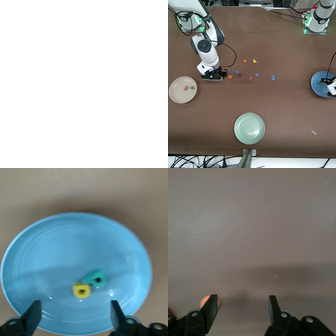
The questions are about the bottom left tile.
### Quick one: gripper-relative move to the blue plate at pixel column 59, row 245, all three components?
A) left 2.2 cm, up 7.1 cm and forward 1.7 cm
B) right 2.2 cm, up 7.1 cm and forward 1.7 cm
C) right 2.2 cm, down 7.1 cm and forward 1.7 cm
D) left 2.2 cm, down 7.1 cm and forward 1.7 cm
A

